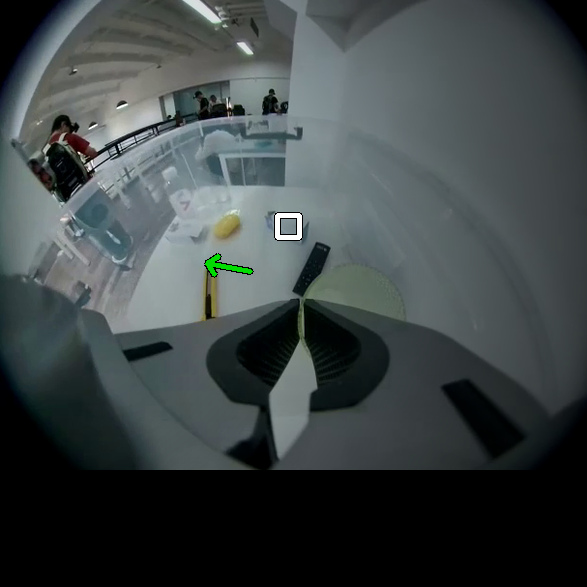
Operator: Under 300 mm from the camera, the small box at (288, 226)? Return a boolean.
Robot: False
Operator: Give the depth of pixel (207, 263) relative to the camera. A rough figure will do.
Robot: About 338 mm.
